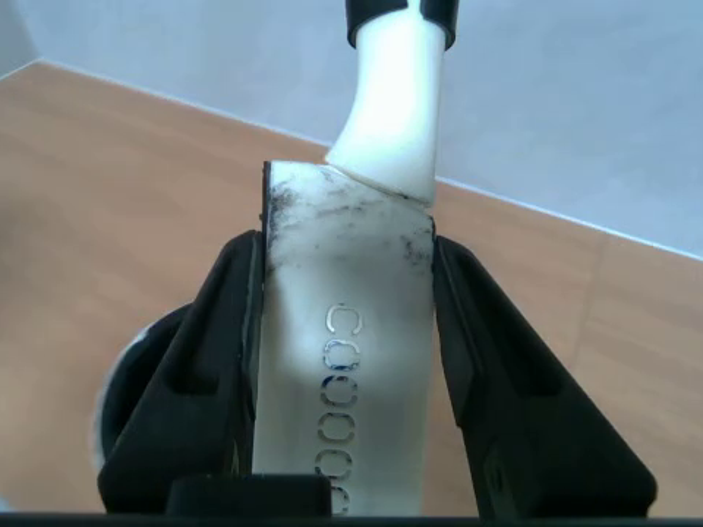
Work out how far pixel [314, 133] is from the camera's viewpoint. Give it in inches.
27.1
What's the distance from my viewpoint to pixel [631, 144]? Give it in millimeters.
506
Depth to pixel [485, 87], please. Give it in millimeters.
534
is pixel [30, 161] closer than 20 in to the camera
no
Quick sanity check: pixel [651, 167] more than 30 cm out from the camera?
yes
